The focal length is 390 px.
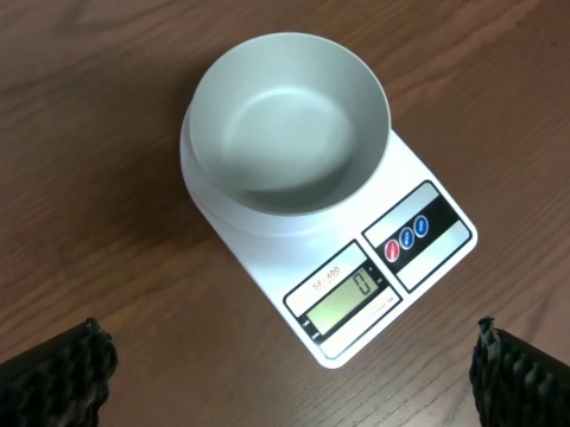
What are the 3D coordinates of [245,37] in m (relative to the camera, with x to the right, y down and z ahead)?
(-0.035, -0.155, 0.340)

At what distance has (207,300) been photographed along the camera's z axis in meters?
0.284

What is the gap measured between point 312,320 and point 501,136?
221 mm

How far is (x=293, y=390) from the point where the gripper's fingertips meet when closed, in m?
0.196

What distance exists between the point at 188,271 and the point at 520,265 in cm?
25.4

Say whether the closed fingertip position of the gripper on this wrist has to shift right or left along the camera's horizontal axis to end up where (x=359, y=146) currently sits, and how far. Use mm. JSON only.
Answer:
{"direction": "right", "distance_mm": 48}

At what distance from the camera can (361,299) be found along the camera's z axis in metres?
0.269

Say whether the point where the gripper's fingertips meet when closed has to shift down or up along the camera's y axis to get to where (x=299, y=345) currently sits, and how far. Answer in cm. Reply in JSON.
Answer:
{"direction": "down", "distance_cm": 6.1}

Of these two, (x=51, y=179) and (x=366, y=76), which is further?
(x=51, y=179)

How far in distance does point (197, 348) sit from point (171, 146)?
0.517 ft

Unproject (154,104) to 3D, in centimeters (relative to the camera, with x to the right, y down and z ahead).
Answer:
(-10.8, -9.0, 32.3)

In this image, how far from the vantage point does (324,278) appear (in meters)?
0.268

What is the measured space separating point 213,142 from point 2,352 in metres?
0.210

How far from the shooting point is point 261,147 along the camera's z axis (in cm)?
27.0

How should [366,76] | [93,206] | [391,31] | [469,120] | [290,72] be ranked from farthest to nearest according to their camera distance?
[391,31] → [469,120] → [93,206] → [290,72] → [366,76]

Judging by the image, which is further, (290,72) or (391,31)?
(391,31)

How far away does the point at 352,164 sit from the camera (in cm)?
25.8

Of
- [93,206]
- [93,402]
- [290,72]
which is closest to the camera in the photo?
[93,402]

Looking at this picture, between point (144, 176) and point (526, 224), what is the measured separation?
0.305 metres

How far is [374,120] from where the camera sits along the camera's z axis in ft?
0.793

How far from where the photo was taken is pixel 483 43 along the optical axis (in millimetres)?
341

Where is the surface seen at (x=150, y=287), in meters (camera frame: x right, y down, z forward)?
(-0.099, 0.055, 0.286)

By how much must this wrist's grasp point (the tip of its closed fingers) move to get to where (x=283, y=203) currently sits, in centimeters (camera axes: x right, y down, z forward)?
(-0.3, -4.0, 15.9)

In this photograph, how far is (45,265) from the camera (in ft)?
0.950

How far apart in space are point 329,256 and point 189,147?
4.70 inches

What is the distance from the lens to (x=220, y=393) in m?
0.268

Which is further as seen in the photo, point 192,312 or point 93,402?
point 192,312
